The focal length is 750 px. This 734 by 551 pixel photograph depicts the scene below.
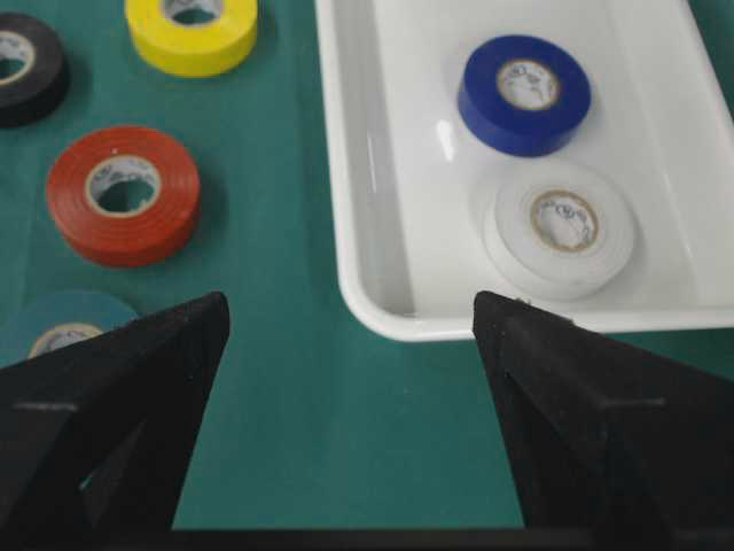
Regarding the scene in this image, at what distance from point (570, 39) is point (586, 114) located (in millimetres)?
78

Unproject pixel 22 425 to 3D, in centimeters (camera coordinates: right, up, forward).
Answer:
(-3.9, -1.6, 8.5)

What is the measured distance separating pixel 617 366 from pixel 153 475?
0.245 feet

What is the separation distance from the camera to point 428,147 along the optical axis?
42.2 cm

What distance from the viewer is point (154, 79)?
42.0cm

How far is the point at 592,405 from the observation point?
9.2cm

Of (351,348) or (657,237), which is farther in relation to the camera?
(657,237)

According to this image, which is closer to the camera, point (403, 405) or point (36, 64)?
point (403, 405)

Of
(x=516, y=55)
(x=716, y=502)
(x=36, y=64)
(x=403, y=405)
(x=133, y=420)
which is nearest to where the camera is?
(x=716, y=502)

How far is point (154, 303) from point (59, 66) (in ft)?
0.464

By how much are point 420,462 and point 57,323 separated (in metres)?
0.175

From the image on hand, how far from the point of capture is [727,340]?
39.2cm

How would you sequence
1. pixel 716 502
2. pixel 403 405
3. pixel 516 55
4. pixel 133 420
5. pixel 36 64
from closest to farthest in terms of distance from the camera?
pixel 716 502 → pixel 133 420 → pixel 403 405 → pixel 36 64 → pixel 516 55

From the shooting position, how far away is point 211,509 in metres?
0.326

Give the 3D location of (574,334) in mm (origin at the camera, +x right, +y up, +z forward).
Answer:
(34, -8, 118)

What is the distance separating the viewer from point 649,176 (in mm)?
432

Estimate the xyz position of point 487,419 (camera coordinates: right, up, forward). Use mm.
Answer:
(61, -64, 357)

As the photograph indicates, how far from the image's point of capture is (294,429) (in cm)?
34.5

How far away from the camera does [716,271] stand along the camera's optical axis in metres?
0.400

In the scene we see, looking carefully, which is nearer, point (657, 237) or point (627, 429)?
point (627, 429)

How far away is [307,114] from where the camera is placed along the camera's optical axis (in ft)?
1.385

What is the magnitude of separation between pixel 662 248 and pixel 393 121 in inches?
6.54

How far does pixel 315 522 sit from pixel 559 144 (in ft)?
0.808
